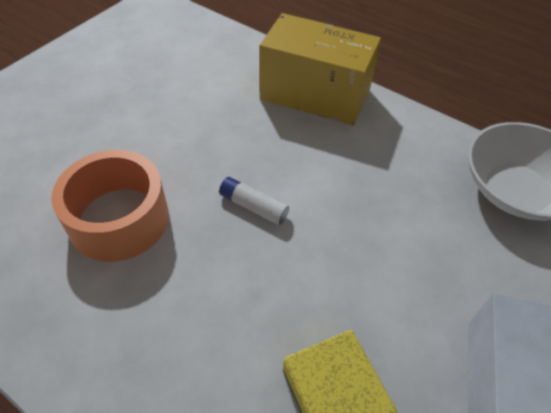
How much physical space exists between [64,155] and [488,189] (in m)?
0.436

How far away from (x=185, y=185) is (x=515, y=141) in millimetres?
354

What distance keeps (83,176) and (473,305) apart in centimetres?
37.4

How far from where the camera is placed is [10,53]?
177.9 centimetres

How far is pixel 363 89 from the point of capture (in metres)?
0.537

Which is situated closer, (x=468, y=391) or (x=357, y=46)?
(x=468, y=391)

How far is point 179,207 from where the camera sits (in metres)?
0.489

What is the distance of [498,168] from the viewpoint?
1.718ft

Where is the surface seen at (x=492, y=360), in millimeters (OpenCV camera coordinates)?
(154, 109, 346)

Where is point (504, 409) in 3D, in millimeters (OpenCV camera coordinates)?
(151, 133, 322)

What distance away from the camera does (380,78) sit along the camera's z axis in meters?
1.733

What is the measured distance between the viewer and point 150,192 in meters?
0.439

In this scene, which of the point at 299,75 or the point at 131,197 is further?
the point at 299,75

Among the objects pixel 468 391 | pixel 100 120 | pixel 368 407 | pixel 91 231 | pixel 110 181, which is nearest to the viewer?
pixel 368 407

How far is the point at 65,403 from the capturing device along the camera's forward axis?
0.375 m

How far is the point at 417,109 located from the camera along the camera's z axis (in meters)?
0.583

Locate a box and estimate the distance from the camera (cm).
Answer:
(317, 68), 52.3 cm

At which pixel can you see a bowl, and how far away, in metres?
(514,168), 0.524 metres

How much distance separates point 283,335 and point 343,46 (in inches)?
12.36

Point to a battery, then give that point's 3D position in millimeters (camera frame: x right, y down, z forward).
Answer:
[254,200], at (-20, -5, 472)
